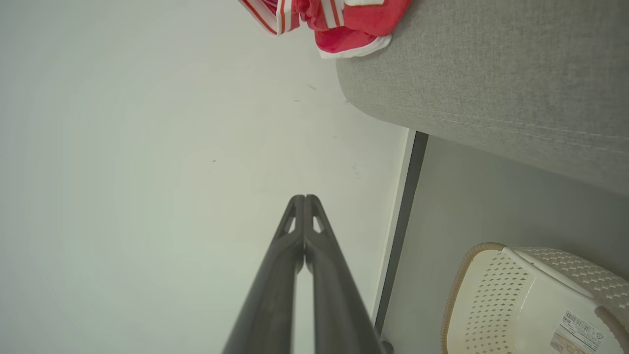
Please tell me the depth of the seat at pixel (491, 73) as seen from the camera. 13.5 centimetres
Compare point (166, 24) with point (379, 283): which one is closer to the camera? point (166, 24)
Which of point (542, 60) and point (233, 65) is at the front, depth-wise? point (542, 60)
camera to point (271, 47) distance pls 52.0 centimetres
